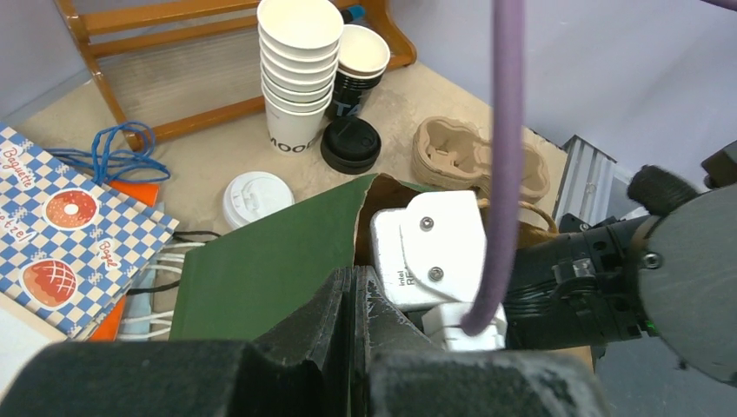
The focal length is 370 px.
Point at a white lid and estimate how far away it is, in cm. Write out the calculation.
Pixel: (256, 195)
Opposite edges: (224, 207), (285, 182)
Size in pixels = √((285 - 224)² + (207 - 182)²) = 66 px
Physical size ≈ 8.3 cm
Depth = focal length × physical size / size in pixels = 370 × 8.3 / 66 = 46.5 cm
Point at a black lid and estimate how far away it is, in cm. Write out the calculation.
Pixel: (351, 141)
Opposite edges: (323, 132), (376, 158)
Size in pixels = √((376 - 323)² + (158 - 132)²) = 59 px
Physical size ≈ 8.6 cm
Depth = focal length × physical size / size in pixels = 370 × 8.6 / 59 = 53.9 cm
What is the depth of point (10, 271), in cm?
36.1
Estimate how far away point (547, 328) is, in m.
0.18
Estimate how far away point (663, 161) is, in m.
0.69
